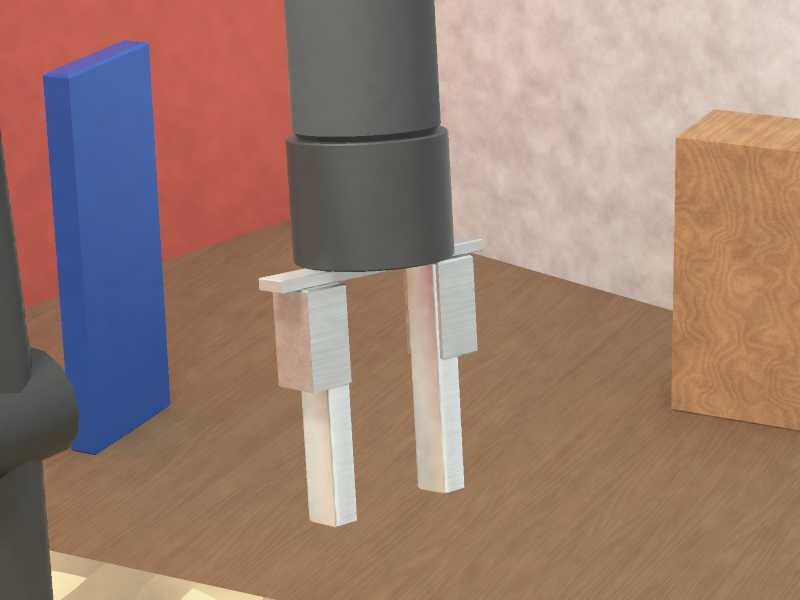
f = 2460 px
Seen from the camera, the surface at (21,372) lies at a depth of 1.36 m.
The range from the camera to the surface at (352,174) is 1.13 m.
Looking at the surface at (783,51) and the surface at (388,91), the camera sits closer to the surface at (388,91).
The surface at (388,91) and the surface at (352,174) sit about 0.04 m from each other.
From the viewpoint of this photo, the surface at (362,141) is 1.13 m away.
